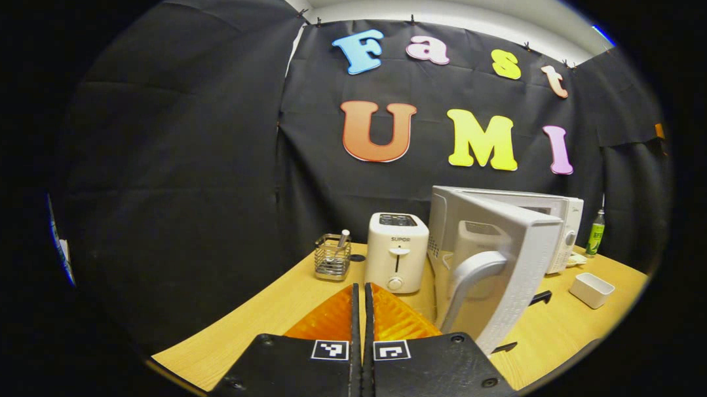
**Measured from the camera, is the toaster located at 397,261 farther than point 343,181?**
nope

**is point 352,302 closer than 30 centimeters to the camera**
yep

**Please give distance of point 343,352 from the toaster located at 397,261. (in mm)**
349 millimeters

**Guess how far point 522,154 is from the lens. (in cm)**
71.4 centimeters

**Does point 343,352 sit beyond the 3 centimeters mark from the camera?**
yep

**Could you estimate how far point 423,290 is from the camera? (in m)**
0.415 meters

